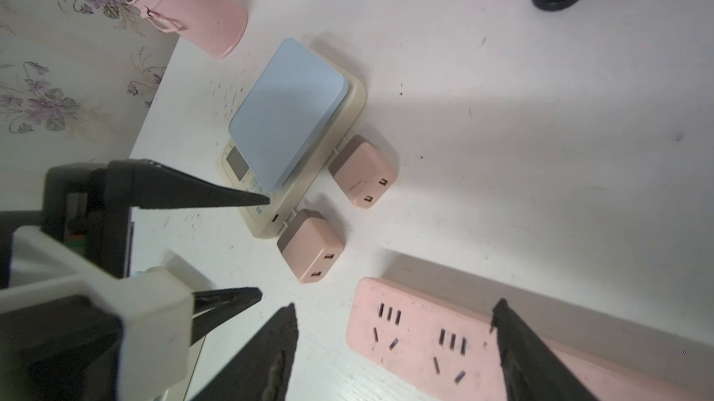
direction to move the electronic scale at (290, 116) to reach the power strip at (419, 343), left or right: right
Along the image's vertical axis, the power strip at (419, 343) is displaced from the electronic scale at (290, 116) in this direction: down.
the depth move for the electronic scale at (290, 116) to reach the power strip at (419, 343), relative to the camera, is closer
